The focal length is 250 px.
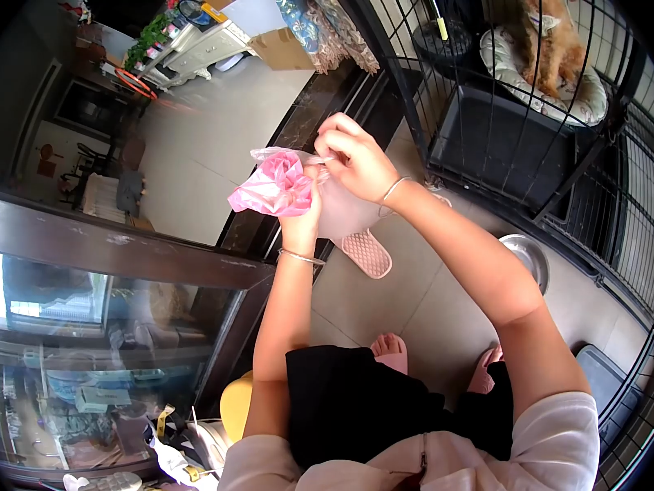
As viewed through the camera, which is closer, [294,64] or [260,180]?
[260,180]

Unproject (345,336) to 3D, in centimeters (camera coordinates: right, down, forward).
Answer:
(5.4, 25.9, 68.3)

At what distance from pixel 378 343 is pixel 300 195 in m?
0.47

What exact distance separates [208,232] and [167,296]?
32.5 centimetres

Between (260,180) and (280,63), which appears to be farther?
(280,63)

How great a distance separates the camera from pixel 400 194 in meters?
0.28

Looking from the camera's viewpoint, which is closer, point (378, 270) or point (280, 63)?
point (378, 270)

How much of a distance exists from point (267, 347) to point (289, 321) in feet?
0.17

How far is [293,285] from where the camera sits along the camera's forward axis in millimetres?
308

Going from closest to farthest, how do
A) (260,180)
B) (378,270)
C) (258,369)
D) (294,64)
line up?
(260,180) → (258,369) → (378,270) → (294,64)

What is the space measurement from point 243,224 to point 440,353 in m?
0.77

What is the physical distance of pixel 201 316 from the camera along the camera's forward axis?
932 mm

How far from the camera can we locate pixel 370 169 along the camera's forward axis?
0.874 ft

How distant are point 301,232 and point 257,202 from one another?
6.6cm

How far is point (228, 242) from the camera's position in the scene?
920 millimetres

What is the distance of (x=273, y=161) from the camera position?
0.942 ft

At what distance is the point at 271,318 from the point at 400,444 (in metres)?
0.23

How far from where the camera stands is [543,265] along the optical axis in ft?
1.41

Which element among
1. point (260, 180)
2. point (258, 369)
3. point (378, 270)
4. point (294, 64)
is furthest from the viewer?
point (294, 64)

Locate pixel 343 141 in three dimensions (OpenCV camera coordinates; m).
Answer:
(0.018, -0.111, 0.253)

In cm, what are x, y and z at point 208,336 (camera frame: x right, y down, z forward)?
(-47.6, 36.8, 88.8)

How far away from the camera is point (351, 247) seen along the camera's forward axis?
26.84 inches

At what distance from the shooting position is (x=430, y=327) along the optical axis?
0.59 meters
